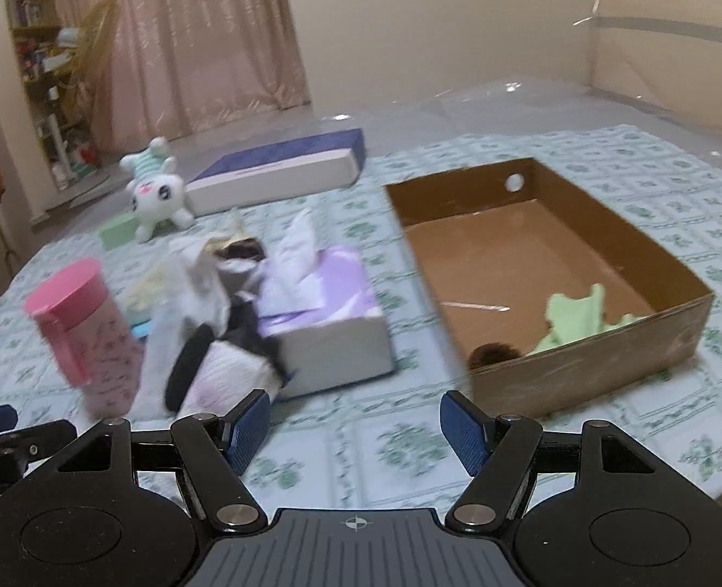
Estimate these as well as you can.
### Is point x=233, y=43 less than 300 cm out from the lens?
Yes.

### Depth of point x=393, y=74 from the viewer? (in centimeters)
136.6 cm from the camera.

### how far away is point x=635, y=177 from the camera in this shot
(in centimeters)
Close to 57.4 cm.

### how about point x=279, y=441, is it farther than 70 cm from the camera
No.

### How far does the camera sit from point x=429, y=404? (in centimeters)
Looks like 28.8 cm.

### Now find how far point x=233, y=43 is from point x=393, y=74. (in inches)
They're about 42.9 in apart.

